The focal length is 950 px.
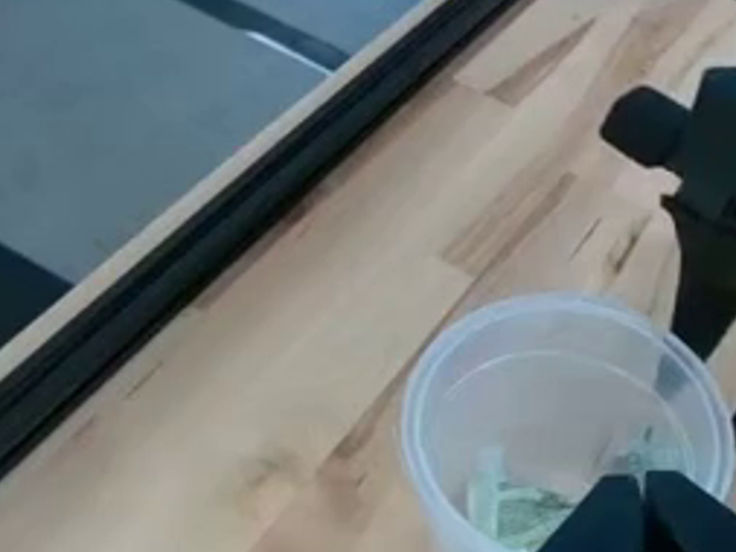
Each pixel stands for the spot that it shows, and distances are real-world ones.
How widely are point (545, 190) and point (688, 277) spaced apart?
144mm

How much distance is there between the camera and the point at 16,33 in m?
2.040

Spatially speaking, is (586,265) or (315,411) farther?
(586,265)

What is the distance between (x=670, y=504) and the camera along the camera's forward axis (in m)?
0.088

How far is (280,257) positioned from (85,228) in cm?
130.3

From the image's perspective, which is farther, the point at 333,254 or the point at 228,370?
the point at 333,254

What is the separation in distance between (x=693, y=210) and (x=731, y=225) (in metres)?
0.015

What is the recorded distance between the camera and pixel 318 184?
18.98 inches

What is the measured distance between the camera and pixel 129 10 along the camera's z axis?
6.875 feet

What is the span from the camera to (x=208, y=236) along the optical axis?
44.4 cm

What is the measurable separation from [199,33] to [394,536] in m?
1.816

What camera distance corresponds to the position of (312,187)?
481 mm

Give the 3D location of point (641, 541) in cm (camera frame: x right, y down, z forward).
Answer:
(2.5, 2.4, 8.1)

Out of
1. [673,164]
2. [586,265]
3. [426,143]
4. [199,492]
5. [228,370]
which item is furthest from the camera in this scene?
[426,143]

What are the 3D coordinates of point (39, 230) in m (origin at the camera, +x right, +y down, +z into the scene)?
(-0.519, -0.067, 1.683)

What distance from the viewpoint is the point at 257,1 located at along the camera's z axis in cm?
211.7

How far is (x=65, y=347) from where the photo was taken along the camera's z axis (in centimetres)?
40.3

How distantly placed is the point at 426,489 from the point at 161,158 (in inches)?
62.52

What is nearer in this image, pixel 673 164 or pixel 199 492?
pixel 673 164

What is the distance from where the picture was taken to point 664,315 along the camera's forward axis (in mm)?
424

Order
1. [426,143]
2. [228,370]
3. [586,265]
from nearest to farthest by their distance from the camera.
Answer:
1. [228,370]
2. [586,265]
3. [426,143]

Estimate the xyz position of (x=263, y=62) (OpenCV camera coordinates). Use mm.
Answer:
(-192, -417, 1980)

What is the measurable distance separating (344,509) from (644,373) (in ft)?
0.419
